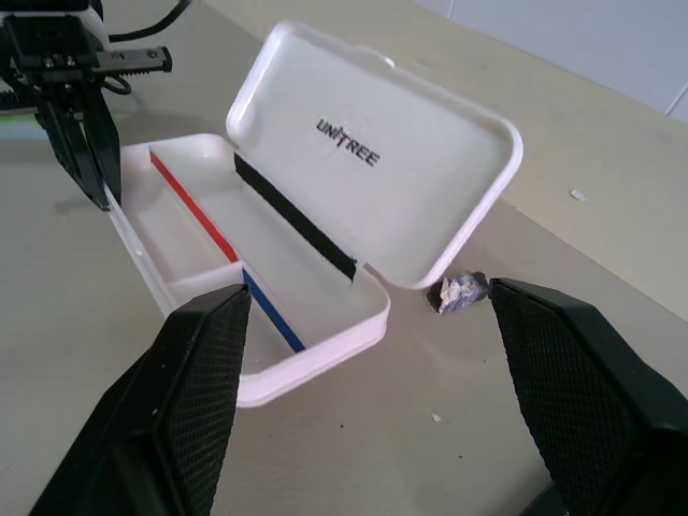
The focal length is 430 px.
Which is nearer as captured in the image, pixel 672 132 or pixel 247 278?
pixel 247 278

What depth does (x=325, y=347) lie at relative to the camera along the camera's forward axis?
0.21m

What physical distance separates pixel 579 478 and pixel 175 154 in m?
0.33

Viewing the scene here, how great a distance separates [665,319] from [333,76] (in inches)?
10.75

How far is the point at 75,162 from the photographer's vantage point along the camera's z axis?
252 mm

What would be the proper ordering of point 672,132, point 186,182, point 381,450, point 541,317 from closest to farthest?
point 541,317 → point 381,450 → point 186,182 → point 672,132

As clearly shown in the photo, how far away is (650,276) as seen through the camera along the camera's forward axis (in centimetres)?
31.1

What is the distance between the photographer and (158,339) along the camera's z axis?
0.239 ft

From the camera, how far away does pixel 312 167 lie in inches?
10.60

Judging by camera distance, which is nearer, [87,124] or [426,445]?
[426,445]

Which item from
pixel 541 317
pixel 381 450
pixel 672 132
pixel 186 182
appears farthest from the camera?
pixel 672 132

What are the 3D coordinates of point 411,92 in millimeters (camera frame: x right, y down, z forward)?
(39, -89, 227)

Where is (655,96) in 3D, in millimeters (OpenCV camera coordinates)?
(398, -204, 525)

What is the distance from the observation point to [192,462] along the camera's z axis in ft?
0.21

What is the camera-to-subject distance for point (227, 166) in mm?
339

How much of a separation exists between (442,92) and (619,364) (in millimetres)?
183

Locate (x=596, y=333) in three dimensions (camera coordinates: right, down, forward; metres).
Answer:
(0.042, 0.012, 0.069)

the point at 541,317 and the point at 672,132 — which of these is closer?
the point at 541,317

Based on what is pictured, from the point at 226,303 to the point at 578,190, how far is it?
1.261ft

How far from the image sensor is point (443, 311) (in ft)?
0.84

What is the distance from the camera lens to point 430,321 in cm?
25.4

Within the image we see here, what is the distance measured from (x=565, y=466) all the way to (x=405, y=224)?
16.7cm

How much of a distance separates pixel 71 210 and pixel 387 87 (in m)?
0.22
